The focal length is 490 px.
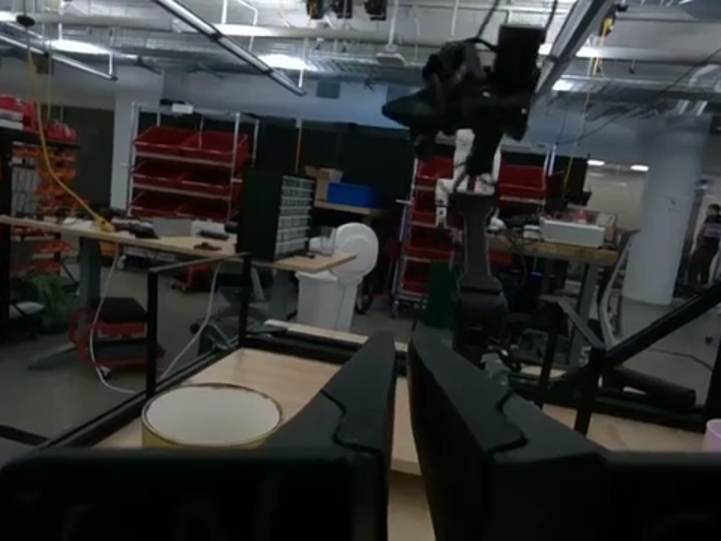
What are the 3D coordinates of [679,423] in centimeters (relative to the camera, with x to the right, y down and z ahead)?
(48.4, 23.1, 72.3)

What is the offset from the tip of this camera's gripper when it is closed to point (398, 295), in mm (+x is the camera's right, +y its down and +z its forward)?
(328, 201, 4202)

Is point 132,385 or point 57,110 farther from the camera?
point 57,110

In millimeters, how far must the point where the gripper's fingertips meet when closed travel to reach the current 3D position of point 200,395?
281

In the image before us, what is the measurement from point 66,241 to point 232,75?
2588 mm

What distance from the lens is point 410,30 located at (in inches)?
173.38

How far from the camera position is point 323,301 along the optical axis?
306.9 centimetres

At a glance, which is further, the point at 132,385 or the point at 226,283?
the point at 226,283

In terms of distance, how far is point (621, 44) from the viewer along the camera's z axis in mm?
3913

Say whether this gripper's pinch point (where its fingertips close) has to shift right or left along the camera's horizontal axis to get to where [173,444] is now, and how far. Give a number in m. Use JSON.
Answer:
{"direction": "left", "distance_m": 0.120}

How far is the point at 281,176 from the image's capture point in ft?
7.285

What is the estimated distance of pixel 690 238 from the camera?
183.36 inches

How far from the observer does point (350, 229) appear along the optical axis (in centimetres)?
299.9

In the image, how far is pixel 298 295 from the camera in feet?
11.288

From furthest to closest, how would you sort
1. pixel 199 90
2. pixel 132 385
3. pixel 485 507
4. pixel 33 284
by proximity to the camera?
pixel 199 90
pixel 33 284
pixel 132 385
pixel 485 507

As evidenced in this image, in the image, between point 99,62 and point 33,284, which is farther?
point 99,62

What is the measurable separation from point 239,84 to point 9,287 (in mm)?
3084

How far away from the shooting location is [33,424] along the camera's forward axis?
2097mm

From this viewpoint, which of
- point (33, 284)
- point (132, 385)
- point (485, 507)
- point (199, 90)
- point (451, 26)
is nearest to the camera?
point (485, 507)

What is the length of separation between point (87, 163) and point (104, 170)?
16.2 centimetres

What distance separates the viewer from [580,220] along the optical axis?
2.855 meters

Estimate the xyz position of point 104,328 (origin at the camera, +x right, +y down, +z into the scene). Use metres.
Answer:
(-1.515, 0.343, 2.871)

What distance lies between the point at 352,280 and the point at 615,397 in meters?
2.333

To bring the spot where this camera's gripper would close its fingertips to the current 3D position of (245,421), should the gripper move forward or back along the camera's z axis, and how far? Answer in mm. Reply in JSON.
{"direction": "forward", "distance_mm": 213}

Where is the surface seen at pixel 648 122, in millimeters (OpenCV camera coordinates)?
(2757, -1417, 4609)

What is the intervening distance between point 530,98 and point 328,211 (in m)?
3.208

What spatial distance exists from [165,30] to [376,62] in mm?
2039
